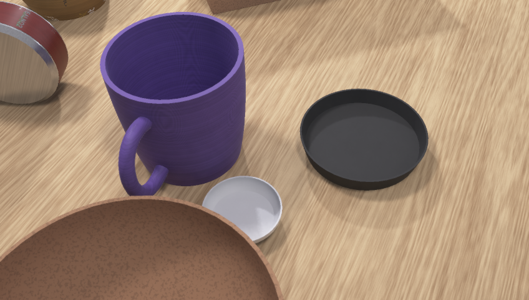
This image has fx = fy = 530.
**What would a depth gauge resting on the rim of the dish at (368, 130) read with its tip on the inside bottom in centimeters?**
1.2 cm

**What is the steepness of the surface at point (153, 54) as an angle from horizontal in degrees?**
87 deg

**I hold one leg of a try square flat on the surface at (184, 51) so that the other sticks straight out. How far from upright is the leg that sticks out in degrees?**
87 deg

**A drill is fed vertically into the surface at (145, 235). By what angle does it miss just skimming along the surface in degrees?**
29 deg

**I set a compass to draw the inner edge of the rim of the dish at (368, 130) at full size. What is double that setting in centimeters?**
9.3 cm

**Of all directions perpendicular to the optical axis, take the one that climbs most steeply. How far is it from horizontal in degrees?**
41 deg

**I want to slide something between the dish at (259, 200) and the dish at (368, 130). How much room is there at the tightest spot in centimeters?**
3.6 cm

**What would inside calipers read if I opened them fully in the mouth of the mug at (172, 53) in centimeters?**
8.8 cm

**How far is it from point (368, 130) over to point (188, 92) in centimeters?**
14.7 cm

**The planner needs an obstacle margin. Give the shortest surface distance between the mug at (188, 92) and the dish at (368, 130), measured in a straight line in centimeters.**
4.3 cm

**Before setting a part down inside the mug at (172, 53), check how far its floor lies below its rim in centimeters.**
8.6 cm

